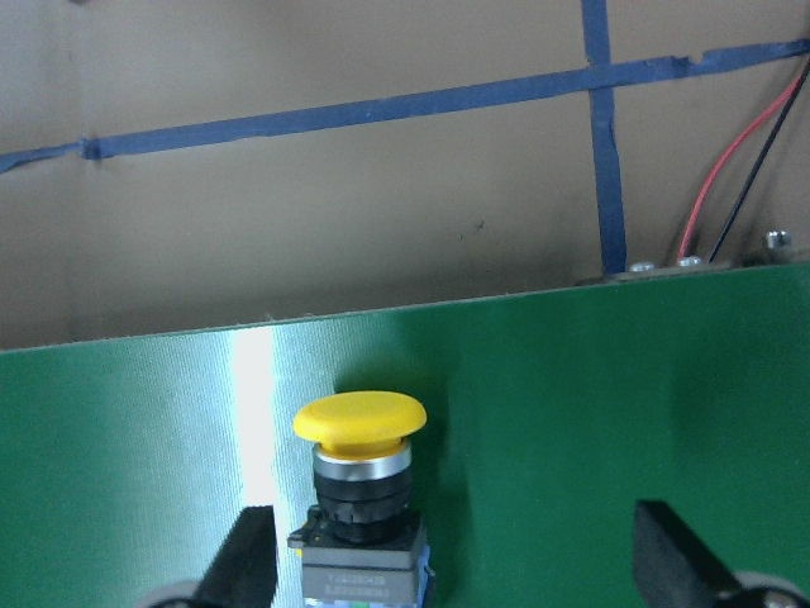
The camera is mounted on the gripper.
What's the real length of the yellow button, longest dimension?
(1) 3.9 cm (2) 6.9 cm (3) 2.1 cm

1

